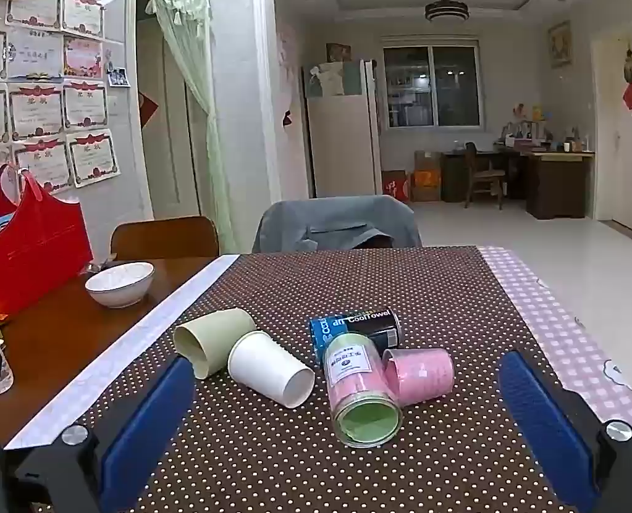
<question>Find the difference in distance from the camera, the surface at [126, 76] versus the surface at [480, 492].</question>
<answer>1210 mm</answer>
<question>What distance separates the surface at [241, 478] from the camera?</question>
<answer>316 mm</answer>
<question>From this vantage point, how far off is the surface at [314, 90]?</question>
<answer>3798 mm</answer>
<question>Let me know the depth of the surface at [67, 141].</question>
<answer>1154 mm</answer>
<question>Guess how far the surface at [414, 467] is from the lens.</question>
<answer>311 mm</answer>
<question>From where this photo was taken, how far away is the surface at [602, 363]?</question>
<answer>381 mm</answer>
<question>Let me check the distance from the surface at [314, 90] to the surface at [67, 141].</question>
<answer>3101 mm</answer>
